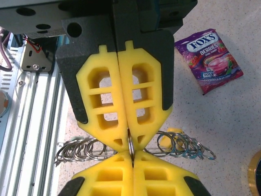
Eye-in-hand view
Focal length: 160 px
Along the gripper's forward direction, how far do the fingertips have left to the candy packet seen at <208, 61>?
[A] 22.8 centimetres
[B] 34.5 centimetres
B
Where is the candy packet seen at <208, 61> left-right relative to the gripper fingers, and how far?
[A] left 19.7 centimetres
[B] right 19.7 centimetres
B
